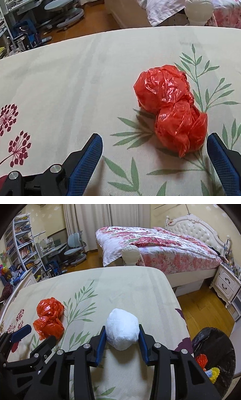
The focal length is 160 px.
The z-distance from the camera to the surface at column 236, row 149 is 10.8 centimetres.
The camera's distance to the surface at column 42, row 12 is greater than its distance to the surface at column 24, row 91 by 192.7 centimetres.
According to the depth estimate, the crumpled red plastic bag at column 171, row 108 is 10.5 centimetres from the camera.
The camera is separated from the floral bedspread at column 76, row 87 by 19.5 centimetres.
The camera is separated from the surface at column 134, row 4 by 70.0 centimetres.
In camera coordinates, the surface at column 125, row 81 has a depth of 18.5 centimetres.
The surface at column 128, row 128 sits 14.6 centimetres from the camera.
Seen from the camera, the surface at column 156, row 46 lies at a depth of 22.2 centimetres.
